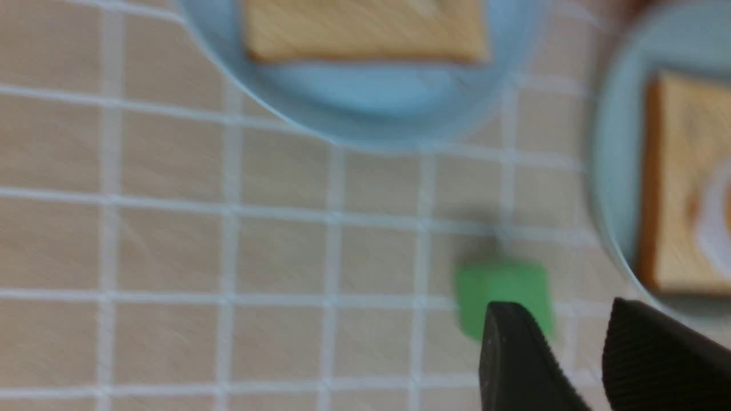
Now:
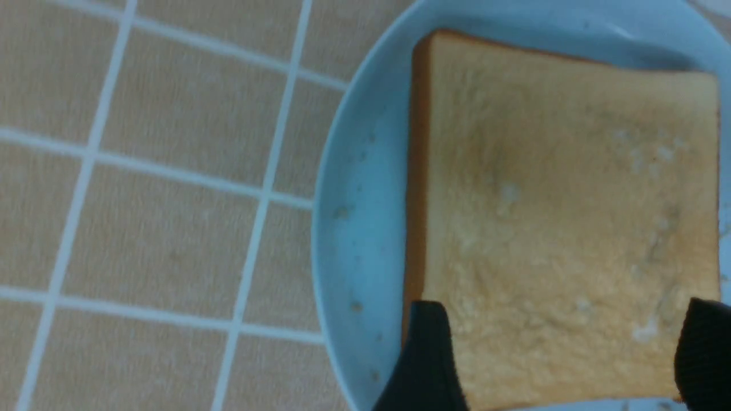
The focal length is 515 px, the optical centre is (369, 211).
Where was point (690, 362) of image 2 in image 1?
on the gripper
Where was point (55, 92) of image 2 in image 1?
out of view
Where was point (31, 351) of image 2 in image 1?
out of view
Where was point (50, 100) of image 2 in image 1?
out of view
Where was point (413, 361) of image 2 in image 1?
on the gripper
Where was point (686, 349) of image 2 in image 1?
on the gripper
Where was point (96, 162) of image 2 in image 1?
out of view
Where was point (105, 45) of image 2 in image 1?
out of view
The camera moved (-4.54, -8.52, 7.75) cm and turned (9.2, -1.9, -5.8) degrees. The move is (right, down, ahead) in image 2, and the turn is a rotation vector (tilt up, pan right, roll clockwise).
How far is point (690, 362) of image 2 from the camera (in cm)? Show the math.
Match in image 1: it moves with the camera, so can't triangulate
Depth ≈ 11.5 cm
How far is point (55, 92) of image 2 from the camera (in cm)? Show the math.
Match in image 1: out of view, so can't triangulate
Depth ≈ 14.5 cm
